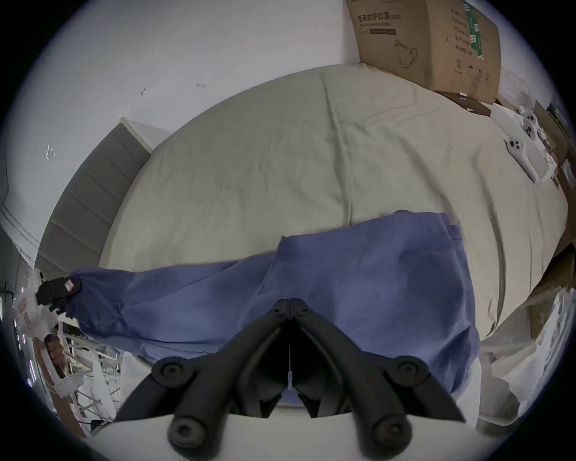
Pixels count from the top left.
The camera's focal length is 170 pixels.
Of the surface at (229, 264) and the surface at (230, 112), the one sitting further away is the surface at (230, 112).
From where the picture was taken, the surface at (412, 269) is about 13.4 centimetres away.
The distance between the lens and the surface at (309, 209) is 21.0 centimetres.
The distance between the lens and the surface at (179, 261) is 24.5 centimetres.
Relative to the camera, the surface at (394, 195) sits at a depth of 18.1 centimetres.
